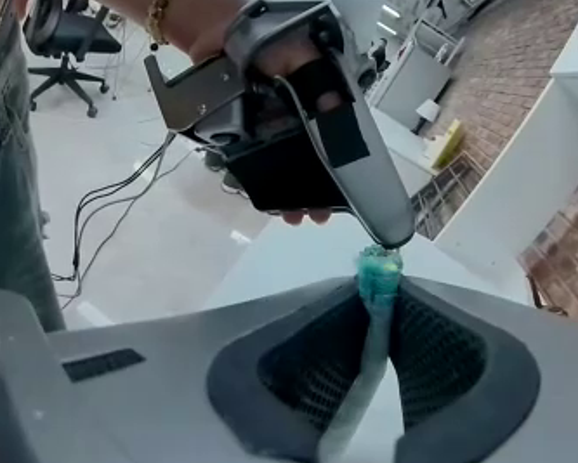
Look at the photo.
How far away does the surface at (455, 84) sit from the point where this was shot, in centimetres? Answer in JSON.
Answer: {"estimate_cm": 185.3}
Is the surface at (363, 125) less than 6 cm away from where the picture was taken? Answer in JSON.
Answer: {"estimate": false}
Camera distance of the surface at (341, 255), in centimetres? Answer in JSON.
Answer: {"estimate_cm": 45.3}
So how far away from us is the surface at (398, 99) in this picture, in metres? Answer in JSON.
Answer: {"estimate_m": 2.201}
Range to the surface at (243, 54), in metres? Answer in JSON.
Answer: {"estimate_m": 0.110}
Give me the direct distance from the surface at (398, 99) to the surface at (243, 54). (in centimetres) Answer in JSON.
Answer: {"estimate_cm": 264.4}
